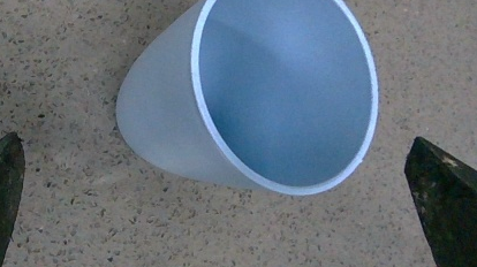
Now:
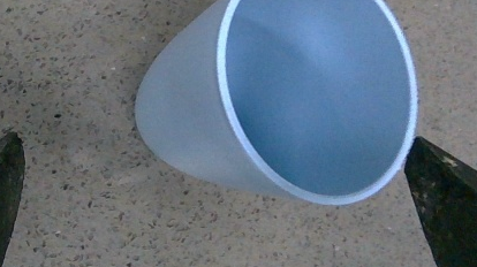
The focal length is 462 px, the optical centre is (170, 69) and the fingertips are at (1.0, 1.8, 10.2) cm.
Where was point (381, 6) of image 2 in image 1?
[346, 12]
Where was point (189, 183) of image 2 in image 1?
[168, 180]
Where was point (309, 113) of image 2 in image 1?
[280, 111]
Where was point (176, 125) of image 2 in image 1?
[154, 124]
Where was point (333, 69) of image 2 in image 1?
[302, 71]
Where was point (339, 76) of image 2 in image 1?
[308, 77]
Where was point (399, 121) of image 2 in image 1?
[362, 119]
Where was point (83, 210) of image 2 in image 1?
[66, 206]
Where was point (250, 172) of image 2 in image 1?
[222, 166]
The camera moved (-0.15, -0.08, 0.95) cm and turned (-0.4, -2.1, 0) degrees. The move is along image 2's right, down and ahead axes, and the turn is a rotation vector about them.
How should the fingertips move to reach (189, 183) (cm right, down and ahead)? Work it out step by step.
In image 1: (168, 180)
Lens distortion: small
With the camera's turn undone = (168, 180) rotated by (0.4, 2.1, 0) degrees = (185, 177)
Disparity in y = 177 - 183 = -6 px, too small to triangulate
Depth by eye ≈ 22.6 cm
Right of the camera = (x - centre x) × depth / focal length = (189 - 170) × 22.6 / 462 = 0.9 cm
Down from the camera = (y - centre y) × depth / focal length = (183 - 69) × 22.6 / 462 = 5.6 cm
Offset = (right, down, depth) - fingertips = (0.9, 5.6, 22.6) - (1.0, 1.8, 10.2) = (-0.1, 3.8, 12.4) cm
Between the fingers? no
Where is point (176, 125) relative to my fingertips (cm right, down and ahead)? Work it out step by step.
In image 1: (154, 124)
Lens distortion: small
With the camera's turn undone = (154, 124) rotated by (0.4, 2.1, 0) degrees = (171, 121)
Disparity in x = 171 - 176 = -5 px, too small to triangulate
Depth by eye ≈ 16.0 cm
Right of the camera = (x - centre x) × depth / focal length = (176 - 170) × 16.0 / 462 = 0.2 cm
Down from the camera = (y - centre y) × depth / focal length = (125 - 69) × 16.0 / 462 = 1.9 cm
Offset = (right, down, depth) - fingertips = (0.2, 1.9, 16.0) - (1.0, 1.8, 10.2) = (-0.8, 0.1, 5.8) cm
Between the fingers? no
